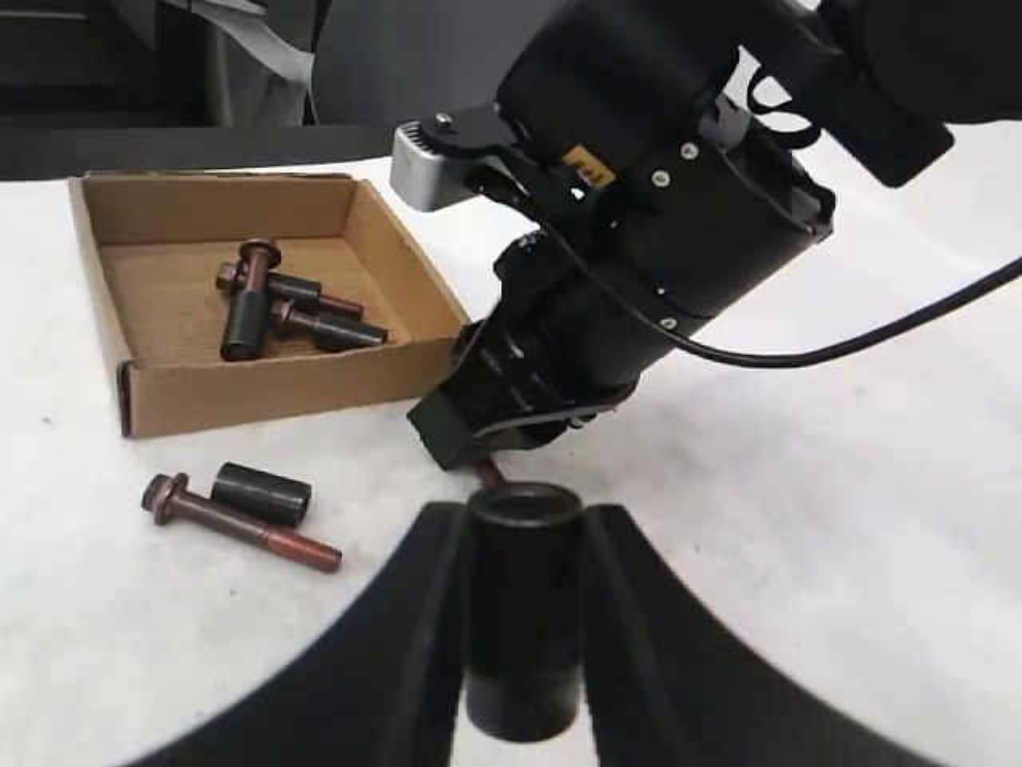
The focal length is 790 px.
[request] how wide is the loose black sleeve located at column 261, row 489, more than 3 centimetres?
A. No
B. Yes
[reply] A
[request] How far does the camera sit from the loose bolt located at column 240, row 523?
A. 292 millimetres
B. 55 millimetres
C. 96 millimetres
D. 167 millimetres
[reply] A
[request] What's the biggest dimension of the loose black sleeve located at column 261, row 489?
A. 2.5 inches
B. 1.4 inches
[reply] B
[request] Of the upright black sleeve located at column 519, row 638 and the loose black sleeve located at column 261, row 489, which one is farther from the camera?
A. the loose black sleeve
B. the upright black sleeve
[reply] A
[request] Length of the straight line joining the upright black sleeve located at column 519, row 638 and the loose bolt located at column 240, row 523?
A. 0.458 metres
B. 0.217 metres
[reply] B
